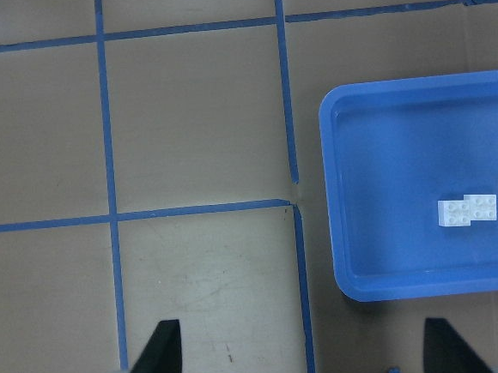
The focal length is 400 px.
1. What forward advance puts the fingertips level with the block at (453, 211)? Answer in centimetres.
33.4 centimetres.
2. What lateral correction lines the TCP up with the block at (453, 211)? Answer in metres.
Right 0.208 metres.
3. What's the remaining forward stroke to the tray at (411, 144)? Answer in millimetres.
367 millimetres.
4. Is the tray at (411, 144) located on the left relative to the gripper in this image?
No.
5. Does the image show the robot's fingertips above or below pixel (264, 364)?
Above.
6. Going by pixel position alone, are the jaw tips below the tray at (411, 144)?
Yes.
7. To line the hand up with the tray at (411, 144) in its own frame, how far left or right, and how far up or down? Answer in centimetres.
Right 16.4 centimetres and up 6.4 centimetres.
